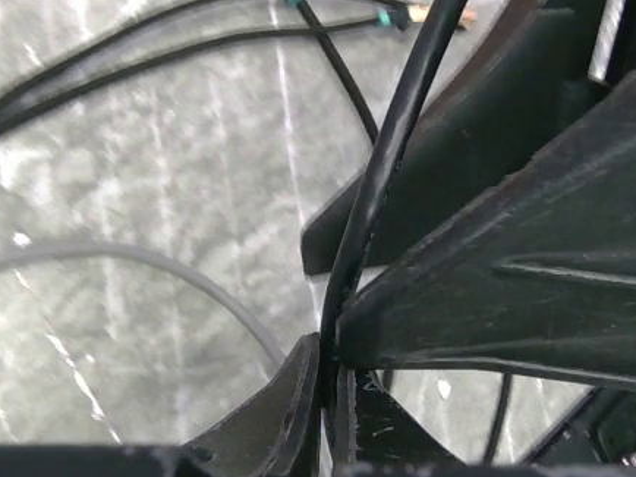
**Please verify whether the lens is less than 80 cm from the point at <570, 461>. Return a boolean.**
true

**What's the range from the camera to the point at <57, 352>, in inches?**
Roughly 10.4 in from the viewpoint.

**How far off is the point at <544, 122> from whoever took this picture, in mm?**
Estimated at 144 mm.

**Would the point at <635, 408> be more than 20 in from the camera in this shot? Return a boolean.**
false

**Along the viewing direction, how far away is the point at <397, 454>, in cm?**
Approximately 7.5 cm.

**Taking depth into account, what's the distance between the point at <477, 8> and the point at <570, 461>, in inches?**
roughly 13.1 in

